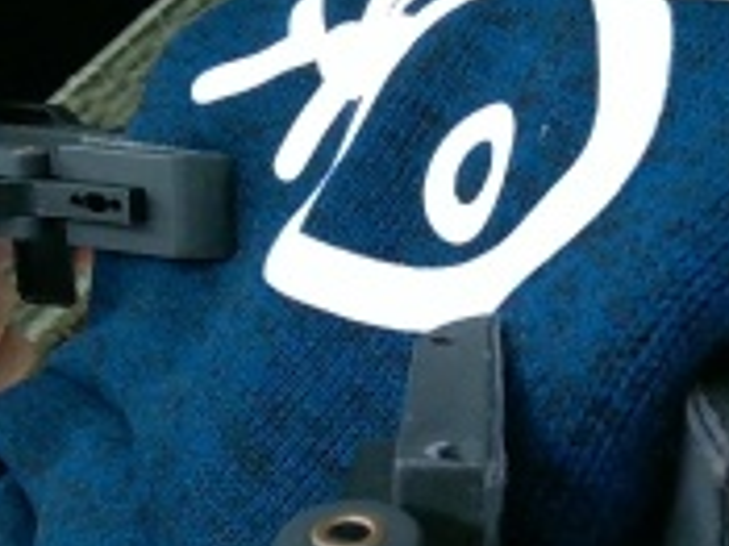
farther item, point (489, 214) vs point (264, 131) ... point (264, 131)
point (681, 293) depth value ... 7.6 centimeters
farther from viewpoint point (676, 293) vs point (493, 35) ... point (493, 35)
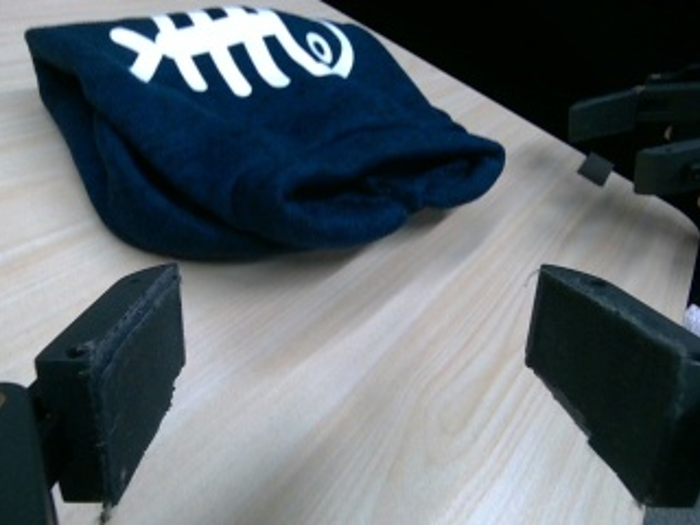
farther item, point (679, 464) vs point (342, 493) ... point (342, 493)
point (377, 392) depth value ... 17.6 centimeters
farther from viewpoint point (84, 248) vs point (484, 278) ... point (484, 278)
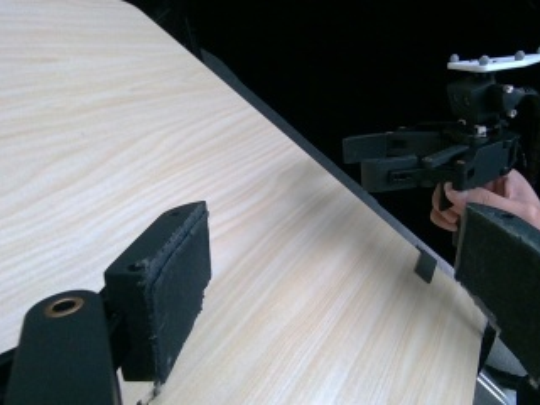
farther item, point (372, 225) vs point (358, 318) ... point (372, 225)
point (523, 91) depth value ... 24.4 centimeters
farther from viewpoint point (132, 329) vs point (345, 340) ... point (345, 340)
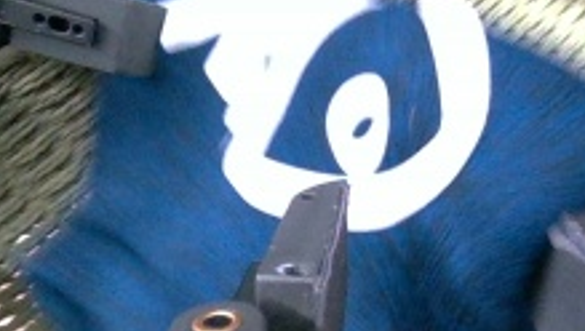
farther item, point (391, 260) vs point (60, 174) ... point (60, 174)
point (327, 204) depth value ... 9.3 centimeters
farther from viewpoint point (255, 94) vs point (402, 254) ... point (255, 94)
